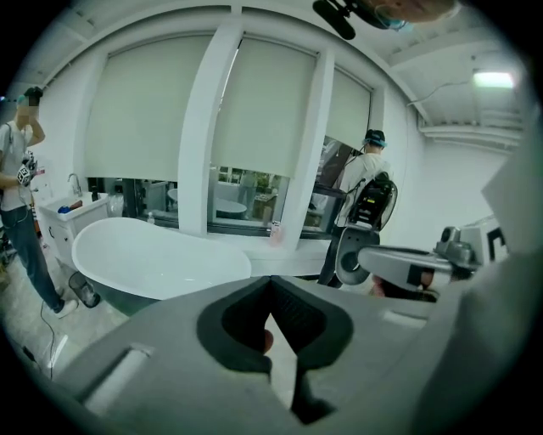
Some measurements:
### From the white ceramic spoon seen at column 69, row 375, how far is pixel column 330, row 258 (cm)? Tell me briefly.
This image doesn't seem to have a white ceramic spoon in it.

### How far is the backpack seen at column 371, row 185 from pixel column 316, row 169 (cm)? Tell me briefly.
It comes to 45.1 centimeters.

